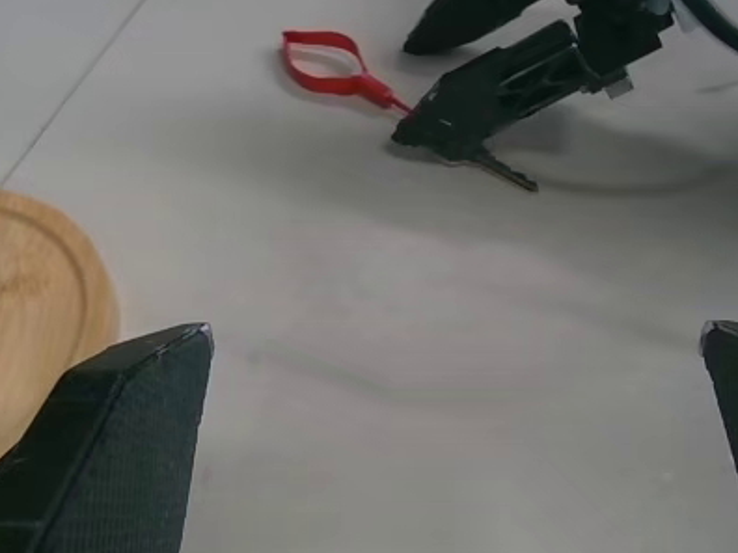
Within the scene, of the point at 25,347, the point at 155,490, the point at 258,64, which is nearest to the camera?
the point at 155,490

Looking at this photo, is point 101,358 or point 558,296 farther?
point 558,296

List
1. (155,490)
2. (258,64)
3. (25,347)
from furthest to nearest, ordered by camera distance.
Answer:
(258,64), (25,347), (155,490)

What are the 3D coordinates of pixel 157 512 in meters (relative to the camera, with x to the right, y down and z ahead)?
(-0.023, 0.025, 0.078)

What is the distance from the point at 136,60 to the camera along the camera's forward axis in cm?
35.6

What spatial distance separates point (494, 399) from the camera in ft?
0.777

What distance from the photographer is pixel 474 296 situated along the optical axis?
0.264 m

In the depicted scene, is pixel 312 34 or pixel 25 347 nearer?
pixel 25 347

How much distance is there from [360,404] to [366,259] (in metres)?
0.061

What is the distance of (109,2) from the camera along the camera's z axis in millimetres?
388

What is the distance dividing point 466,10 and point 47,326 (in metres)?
0.214

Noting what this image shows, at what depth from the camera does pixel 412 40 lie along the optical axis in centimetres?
34.5

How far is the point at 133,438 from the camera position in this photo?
73 mm

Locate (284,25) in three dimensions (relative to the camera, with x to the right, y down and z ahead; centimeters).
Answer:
(-4.2, -12.4, 36.9)

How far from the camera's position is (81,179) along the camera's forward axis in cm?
30.9

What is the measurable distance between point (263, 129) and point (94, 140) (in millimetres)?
73

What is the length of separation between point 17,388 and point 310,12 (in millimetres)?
232

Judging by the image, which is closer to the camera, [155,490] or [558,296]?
[155,490]

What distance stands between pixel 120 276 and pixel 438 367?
12.4 centimetres

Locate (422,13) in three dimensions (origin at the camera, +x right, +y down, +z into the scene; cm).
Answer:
(2.7, -13.1, 37.1)

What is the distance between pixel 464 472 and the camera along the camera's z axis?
22.1 cm

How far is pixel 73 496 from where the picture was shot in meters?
0.062
